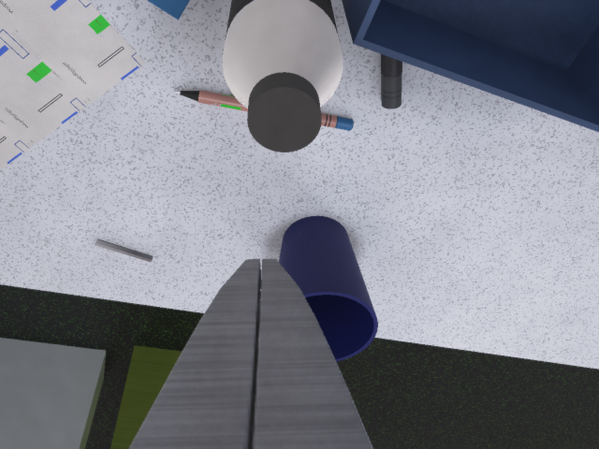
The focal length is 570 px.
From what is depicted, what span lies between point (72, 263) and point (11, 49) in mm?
194

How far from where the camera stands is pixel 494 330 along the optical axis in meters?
0.585

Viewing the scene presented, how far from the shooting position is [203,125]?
418 mm

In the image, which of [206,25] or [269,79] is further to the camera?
[206,25]

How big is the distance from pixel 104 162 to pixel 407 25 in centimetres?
24.4

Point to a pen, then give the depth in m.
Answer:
(234, 105), 0.399 m

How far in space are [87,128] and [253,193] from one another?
0.431 ft

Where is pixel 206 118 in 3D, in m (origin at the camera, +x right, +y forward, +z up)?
(-0.067, 0.415, 0.077)

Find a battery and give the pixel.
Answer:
(390,82)

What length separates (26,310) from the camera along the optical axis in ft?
4.742

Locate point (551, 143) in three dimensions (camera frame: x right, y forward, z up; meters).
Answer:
(0.196, 0.438, 0.063)

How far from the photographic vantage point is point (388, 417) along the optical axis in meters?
1.836

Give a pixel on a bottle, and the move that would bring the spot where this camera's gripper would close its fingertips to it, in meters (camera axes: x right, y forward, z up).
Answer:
(283, 67), offset (0.005, 0.060, 0.078)

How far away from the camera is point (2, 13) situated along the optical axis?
362mm

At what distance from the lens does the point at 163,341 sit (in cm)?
154.6

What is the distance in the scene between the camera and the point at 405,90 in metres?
0.405

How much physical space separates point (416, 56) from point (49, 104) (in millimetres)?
258

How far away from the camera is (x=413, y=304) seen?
554 millimetres

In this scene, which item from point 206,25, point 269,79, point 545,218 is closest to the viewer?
point 269,79

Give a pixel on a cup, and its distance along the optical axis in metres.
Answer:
(330, 272), 0.413 metres
